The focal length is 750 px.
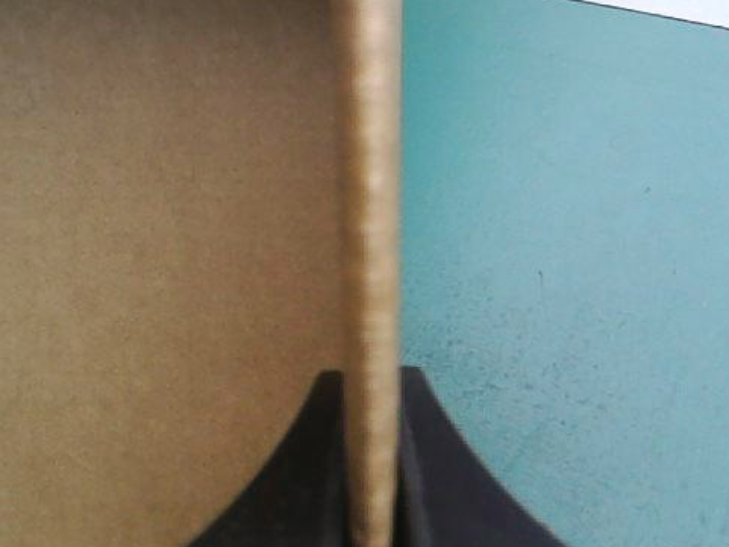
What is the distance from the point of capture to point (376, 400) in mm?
83

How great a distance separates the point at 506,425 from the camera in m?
0.425

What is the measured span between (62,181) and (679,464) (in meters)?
0.353

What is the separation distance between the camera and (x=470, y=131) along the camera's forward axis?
0.502 meters

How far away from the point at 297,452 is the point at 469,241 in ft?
1.269

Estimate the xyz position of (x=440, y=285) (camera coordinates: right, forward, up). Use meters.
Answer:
(0.047, 0.462, -0.007)

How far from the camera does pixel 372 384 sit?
8.2cm

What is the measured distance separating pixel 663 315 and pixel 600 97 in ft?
0.510

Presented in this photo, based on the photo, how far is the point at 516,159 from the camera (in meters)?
0.488

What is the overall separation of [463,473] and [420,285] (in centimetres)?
37.6

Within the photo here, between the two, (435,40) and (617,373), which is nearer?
(617,373)

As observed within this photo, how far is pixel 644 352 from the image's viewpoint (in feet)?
1.411

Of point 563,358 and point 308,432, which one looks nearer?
point 308,432

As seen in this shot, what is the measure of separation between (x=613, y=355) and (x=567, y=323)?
0.099 ft

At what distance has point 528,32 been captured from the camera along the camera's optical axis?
527 millimetres

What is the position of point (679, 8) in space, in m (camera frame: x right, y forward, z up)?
(0.220, 0.517, 0.185)

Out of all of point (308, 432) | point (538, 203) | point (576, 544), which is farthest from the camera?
point (538, 203)

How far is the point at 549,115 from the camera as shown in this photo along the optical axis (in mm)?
498

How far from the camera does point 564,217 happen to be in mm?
468

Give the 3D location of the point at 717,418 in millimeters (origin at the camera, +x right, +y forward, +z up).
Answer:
(189, 412, -78)

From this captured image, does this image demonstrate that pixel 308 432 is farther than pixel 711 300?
No

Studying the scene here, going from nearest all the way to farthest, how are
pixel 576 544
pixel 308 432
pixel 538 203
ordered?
pixel 308 432, pixel 576 544, pixel 538 203

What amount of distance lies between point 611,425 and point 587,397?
0.73 inches
